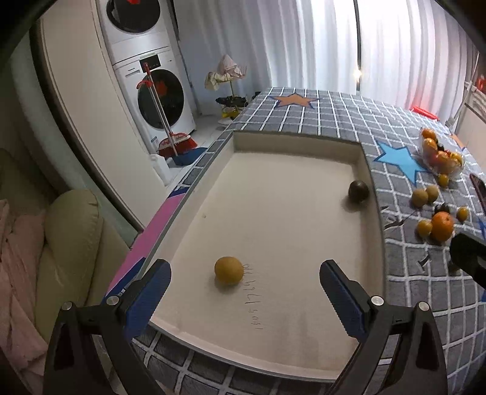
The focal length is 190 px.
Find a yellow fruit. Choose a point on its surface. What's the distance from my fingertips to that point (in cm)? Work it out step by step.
Where the fingertips would meet: pixel (244, 256), depth ≈ 13.1 cm
Yellow fruit: pixel (229, 270), depth ≈ 15.1 cm
Forward = object depth - fingertip depth = 15.1 - 13.1 = 2.0 cm
Right of the fingertips ≈ -1.3 cm
Down from the fingertips ≈ 1.8 cm
Distance = sqrt(forward^2 + right^2 + down^2) = sqrt(2.0^2 + (-1.3)^2 + 1.8^2) = 3.0 cm
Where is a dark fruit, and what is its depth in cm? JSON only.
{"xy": [358, 191], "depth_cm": 18.6}
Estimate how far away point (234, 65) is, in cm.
115.9
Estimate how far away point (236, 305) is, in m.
0.15
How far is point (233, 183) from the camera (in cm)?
25.2
